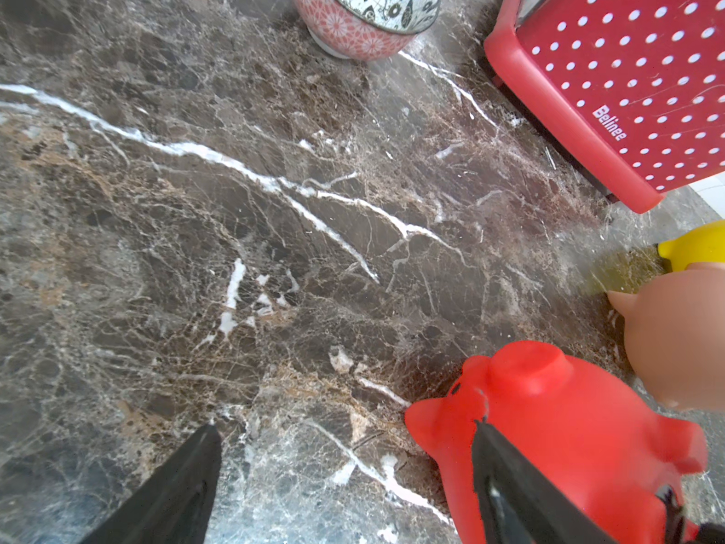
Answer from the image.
Lateral offset, tool tip to the red piggy bank? In meters, please. Tell me briefly.
Estimate: 0.103m right.
In the wrist camera, up or down from the end effector centerline, how far is the red piggy bank? In meters, please. Answer in a sentence.
Go 0.024m down.
How far must the end effector move forward until its tips are level with the red piggy bank? In meters, please. Tell me briefly.
Approximately 0.013m.
